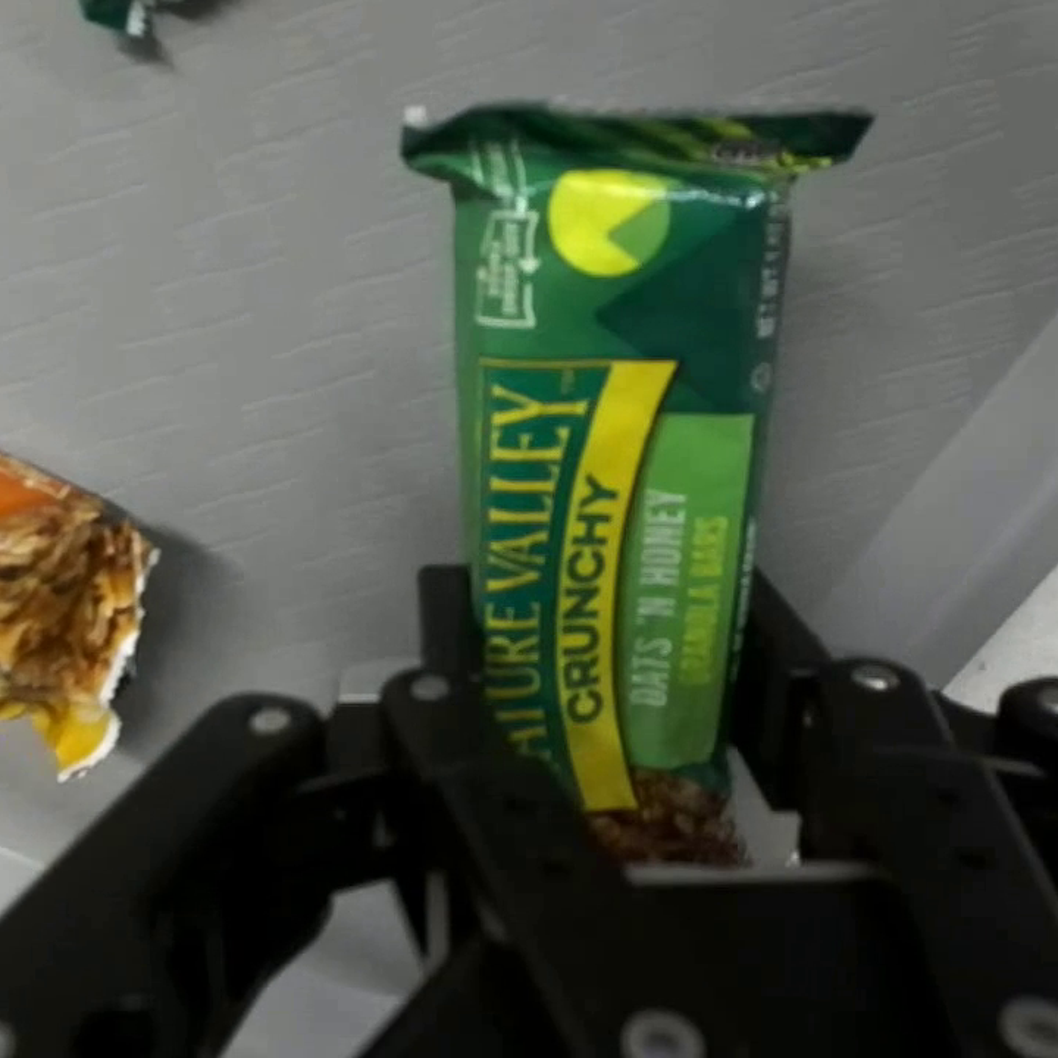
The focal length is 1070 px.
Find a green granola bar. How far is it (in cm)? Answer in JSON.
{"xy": [620, 366], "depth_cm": 12.3}
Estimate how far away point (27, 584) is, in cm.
17.6
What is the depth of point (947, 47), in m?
0.161
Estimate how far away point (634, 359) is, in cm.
12.2
